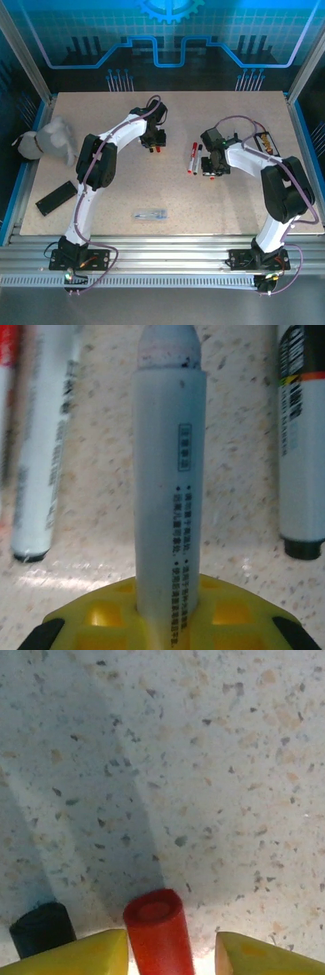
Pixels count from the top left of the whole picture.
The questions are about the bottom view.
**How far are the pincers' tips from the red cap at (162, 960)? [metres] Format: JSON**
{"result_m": 0.004}

